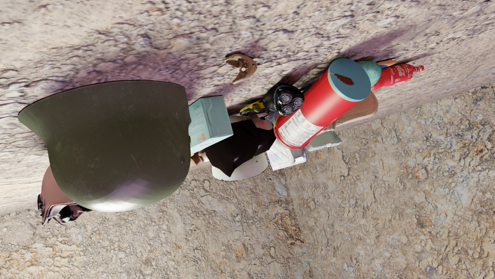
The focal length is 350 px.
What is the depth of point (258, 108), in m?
0.754
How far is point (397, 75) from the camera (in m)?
0.761
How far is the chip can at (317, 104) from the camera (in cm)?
67.6
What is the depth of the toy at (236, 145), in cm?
85.0
